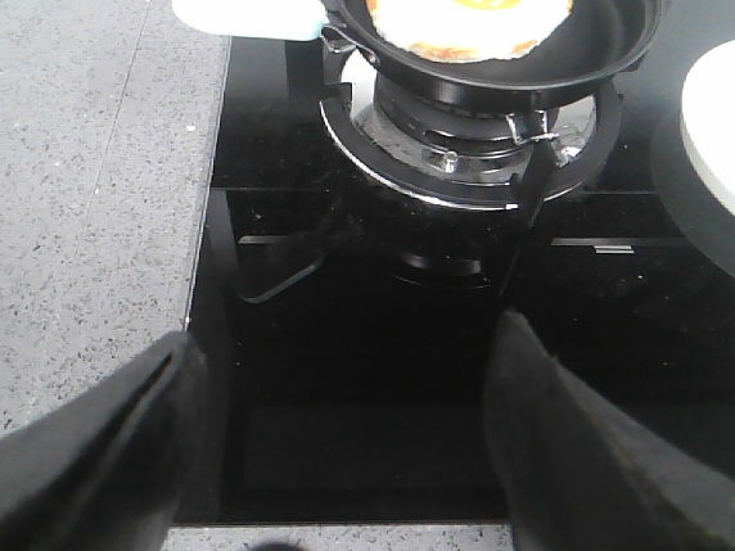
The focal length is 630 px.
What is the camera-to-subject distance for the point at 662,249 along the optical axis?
0.329 m

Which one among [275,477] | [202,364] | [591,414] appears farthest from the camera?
[275,477]

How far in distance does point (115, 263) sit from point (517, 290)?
0.199 metres

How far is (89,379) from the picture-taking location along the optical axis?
27.9 centimetres

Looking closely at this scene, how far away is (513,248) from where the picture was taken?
325 millimetres

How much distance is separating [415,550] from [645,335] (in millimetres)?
145

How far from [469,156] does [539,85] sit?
80mm

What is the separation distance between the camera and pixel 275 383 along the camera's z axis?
0.915 feet

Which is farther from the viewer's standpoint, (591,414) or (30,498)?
(591,414)

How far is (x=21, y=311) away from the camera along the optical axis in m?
0.296

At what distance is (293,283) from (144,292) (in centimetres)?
7.1

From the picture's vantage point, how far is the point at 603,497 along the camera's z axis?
8.2 centimetres

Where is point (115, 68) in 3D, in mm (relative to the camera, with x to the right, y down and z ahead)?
(-160, -131, 393)

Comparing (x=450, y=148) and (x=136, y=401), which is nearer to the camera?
(x=136, y=401)

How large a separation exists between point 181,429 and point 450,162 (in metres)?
0.263

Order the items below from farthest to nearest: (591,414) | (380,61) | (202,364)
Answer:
1. (380,61)
2. (202,364)
3. (591,414)

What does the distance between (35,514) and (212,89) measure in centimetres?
35.6

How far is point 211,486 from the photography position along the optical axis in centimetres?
25.4

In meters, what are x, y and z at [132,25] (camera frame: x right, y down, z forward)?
(-0.159, -0.169, 0.418)

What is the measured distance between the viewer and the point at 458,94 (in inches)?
10.72

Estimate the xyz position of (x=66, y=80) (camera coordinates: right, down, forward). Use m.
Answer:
(-0.186, -0.121, 0.384)

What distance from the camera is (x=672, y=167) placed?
0.364 m

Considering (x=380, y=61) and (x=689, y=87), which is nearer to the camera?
(x=380, y=61)
